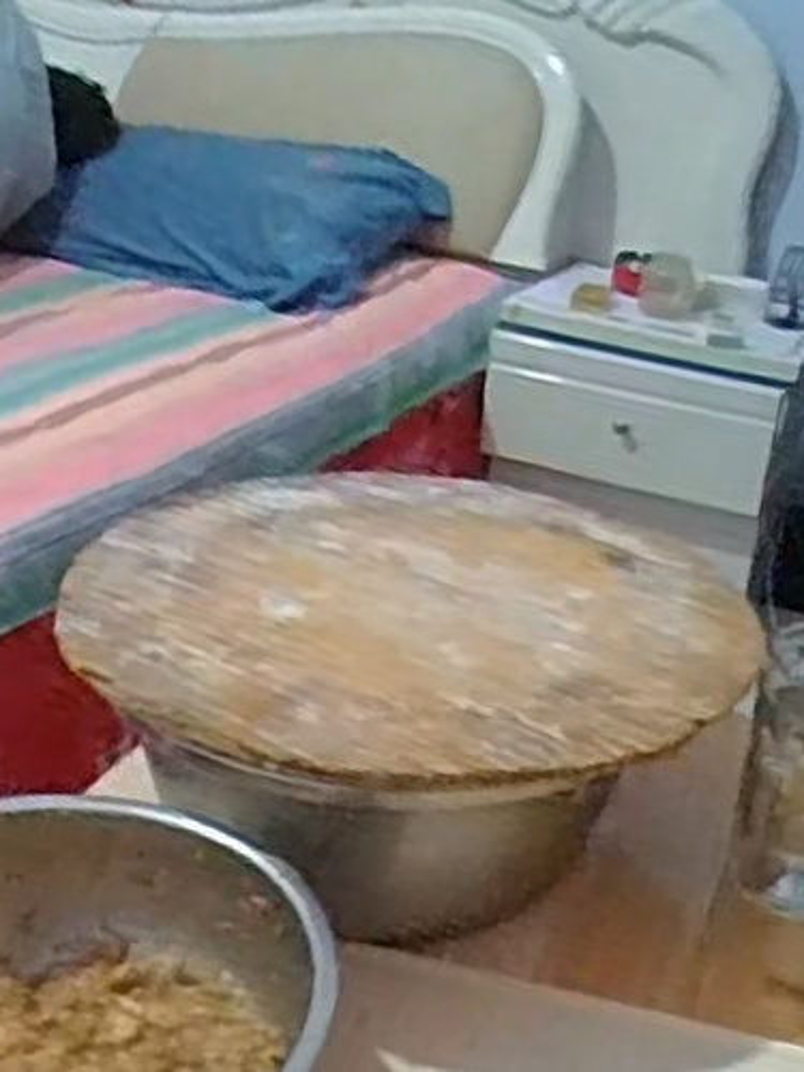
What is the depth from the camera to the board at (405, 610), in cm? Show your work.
Edges: (52, 627), (763, 627)
Actual size across the view ≈ 38.4 cm
Size in pixels = 763 - 52 = 711 px
Focal length ≈ 1350 px
Distance = focal length · actual size / size in pixels = 1350 · 38.4 / 711 = 72.9 cm
